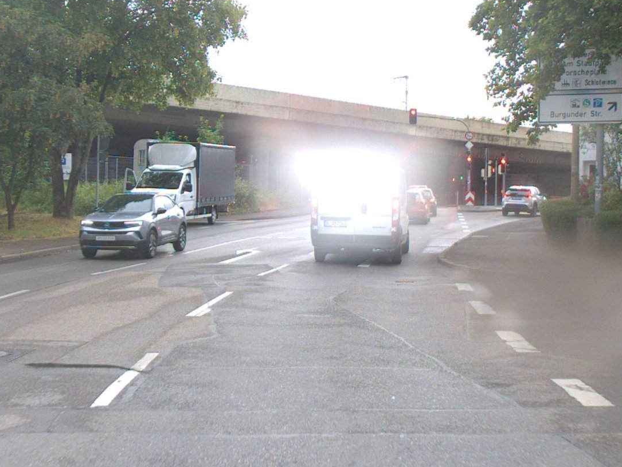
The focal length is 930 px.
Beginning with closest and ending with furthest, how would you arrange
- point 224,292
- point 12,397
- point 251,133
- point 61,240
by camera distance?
point 12,397 → point 224,292 → point 61,240 → point 251,133

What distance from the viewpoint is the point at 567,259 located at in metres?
21.6

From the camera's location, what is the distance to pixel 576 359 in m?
9.18

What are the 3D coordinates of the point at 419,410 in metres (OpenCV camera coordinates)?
(0.80, 1.25, 6.97)

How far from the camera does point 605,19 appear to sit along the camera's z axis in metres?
19.6

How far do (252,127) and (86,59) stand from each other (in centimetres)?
3528

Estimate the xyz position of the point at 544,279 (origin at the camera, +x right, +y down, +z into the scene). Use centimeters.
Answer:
(434, 81, 1746)

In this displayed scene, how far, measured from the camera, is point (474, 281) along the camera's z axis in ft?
57.8

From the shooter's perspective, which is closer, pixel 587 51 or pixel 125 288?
pixel 125 288

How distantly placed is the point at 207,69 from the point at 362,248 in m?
14.4

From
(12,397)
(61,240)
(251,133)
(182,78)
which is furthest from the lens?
(251,133)

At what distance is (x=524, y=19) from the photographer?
24.3m

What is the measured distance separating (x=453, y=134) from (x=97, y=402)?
229ft

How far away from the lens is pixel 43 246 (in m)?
24.6

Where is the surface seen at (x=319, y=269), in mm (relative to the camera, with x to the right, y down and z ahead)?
(179, 726, 19848)

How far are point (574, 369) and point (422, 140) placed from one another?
67.9 metres

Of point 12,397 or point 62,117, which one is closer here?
point 12,397

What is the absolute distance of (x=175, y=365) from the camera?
848 cm

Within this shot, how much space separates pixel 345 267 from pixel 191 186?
53.4ft

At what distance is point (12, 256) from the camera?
2163 centimetres

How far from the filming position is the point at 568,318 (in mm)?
12204

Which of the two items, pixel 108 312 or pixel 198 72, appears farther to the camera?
pixel 198 72

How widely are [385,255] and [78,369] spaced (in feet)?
45.2
